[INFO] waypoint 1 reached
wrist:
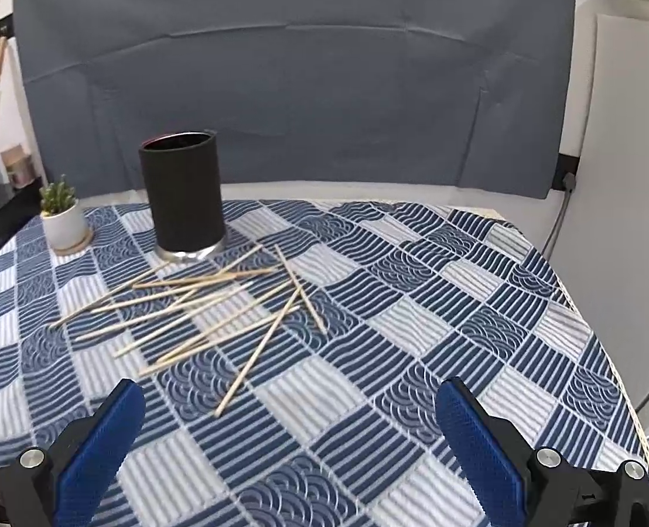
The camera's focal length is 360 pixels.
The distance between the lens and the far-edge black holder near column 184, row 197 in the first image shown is 44 cm.
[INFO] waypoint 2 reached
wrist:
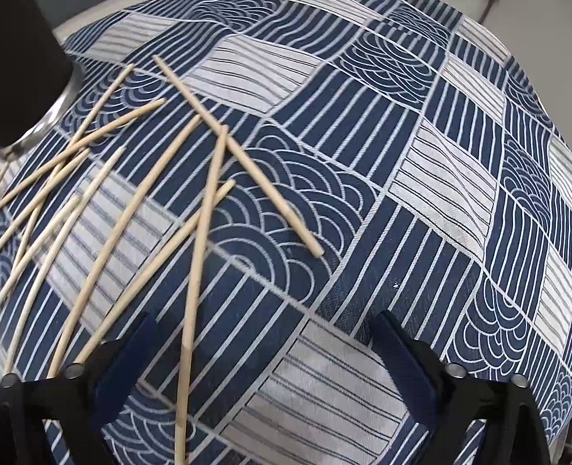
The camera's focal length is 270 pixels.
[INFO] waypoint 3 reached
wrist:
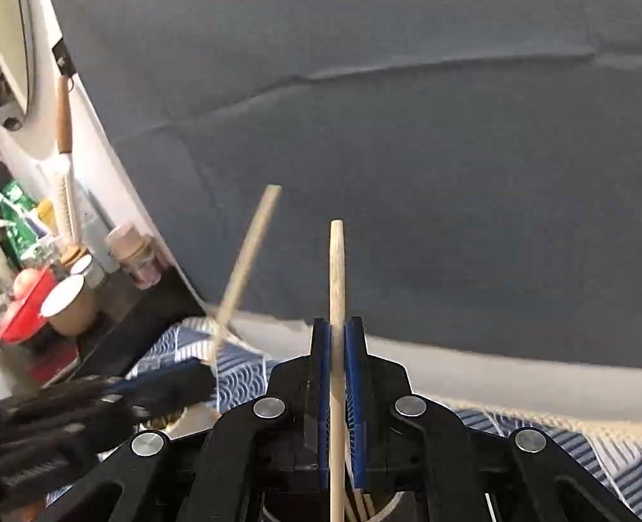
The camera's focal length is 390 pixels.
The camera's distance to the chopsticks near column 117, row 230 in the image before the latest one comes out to 12 cm.
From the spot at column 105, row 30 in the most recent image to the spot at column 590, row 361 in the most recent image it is 65 cm.
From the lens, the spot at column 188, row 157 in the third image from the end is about 41 cm away.
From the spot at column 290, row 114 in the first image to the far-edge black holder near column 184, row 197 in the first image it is 29 cm.
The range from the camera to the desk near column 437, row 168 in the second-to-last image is 14 cm.
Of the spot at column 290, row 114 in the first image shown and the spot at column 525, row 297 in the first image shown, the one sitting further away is the spot at column 290, row 114 in the first image shown.
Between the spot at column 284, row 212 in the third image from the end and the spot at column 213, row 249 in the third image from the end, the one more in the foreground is the spot at column 213, row 249 in the third image from the end.
